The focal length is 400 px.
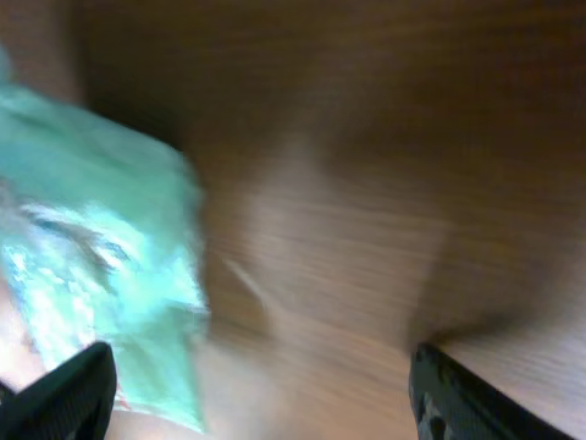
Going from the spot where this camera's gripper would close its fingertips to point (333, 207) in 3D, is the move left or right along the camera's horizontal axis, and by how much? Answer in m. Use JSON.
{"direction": "right", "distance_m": 0.018}

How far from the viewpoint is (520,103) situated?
65mm

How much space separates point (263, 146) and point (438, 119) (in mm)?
39

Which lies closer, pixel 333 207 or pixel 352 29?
pixel 352 29

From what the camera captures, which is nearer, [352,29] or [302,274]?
[352,29]

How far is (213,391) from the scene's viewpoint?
17.6cm

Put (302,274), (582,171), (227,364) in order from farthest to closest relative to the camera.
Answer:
1. (227,364)
2. (302,274)
3. (582,171)

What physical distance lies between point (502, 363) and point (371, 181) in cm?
5.0

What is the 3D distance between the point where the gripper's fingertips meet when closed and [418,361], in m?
0.037

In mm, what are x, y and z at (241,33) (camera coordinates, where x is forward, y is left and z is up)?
(81, 11, 38)

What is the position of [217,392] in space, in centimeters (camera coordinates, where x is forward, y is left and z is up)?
(17.5, 3.4, -7.7)

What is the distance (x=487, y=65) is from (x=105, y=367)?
9.6 cm

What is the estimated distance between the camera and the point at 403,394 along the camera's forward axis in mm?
113

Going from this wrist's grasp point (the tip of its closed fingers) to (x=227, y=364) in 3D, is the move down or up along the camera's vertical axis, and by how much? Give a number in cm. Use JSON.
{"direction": "down", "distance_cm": 2.3}

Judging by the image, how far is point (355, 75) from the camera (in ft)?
0.243

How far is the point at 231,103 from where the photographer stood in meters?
0.091

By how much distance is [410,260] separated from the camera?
8.9 cm

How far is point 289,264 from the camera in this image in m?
0.109

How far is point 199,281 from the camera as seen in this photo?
136mm

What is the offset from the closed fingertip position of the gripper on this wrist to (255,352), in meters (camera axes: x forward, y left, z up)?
(0.047, 0.005, -0.013)

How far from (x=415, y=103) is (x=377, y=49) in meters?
0.011

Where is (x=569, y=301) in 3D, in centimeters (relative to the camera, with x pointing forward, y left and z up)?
(7.7, -5.1, -1.5)

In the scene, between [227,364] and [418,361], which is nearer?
[418,361]

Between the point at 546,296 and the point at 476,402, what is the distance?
25 mm

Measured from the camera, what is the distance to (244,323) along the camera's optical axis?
0.135m

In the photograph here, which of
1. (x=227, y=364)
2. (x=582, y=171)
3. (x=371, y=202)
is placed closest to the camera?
(x=582, y=171)

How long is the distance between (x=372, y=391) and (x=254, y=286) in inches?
1.83
